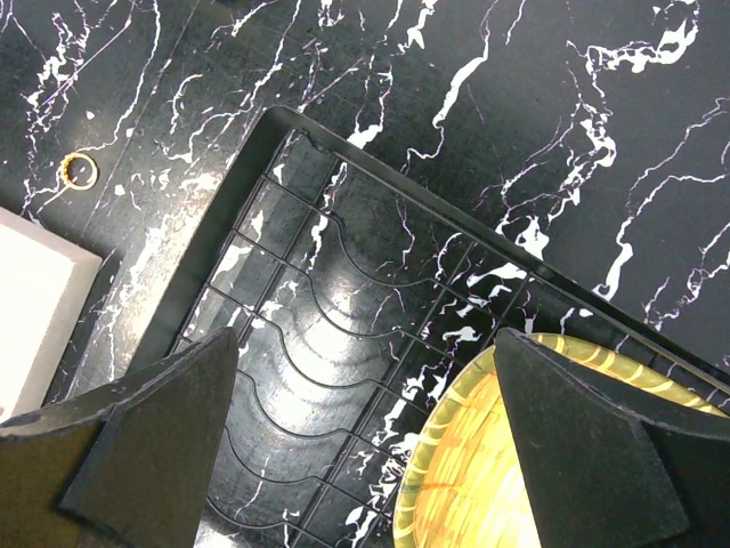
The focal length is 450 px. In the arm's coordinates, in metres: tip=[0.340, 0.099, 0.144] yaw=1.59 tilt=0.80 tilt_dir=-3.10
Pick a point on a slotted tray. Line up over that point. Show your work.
Slotted tray: at (361, 290)
Where the gripper would land: (372, 293)
Error right in the picture ≈ -0.007 m
Error up in the picture ≈ 0.002 m
Picture right, in the arm's axes = (cos(yaw), sin(yaw)) = (cos(1.59), sin(1.59)) = (-0.019, 1.000)
Picture up, in the arm's axes = (-sin(yaw), cos(yaw)) = (-1.000, -0.019)
Move = error right × picture right + error up × picture up = -0.007 × (-0.019, 1.000) + 0.002 × (-1.000, -0.019) = (-0.002, -0.007) m
Target = tip + move = (0.340, 0.099) + (-0.002, -0.007) = (0.338, 0.092) m
Distance to move = √((-0.002)² + (-0.007)²) = 0.007 m
Lined up already (within 0.02 m)? 0.007 < 0.02, so yes
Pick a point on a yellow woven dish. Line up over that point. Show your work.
Yellow woven dish: at (462, 497)
Where the gripper would land: (372, 293)
Error right in the picture ≈ 0.052 m
Error up in the picture ≈ -0.115 m
Picture right, in the arm's axes = (cos(yaw), sin(yaw)) = (cos(1.59), sin(1.59)) = (-0.019, 1.000)
Picture up, in the arm's axes = (-sin(yaw), cos(yaw)) = (-1.000, -0.019)
Move = error right × picture right + error up × picture up = 0.052 × (-0.019, 1.000) + (-0.115) × (-1.000, -0.019) = (0.114, 0.054) m
Target = tip + move = (0.340, 0.099) + (0.114, 0.054) = (0.454, 0.153) m
Distance to move = √(0.114² + 0.054²) = 0.126 m
Lined up already (within 0.02 m)? 0.126 ≥ 0.02, so no
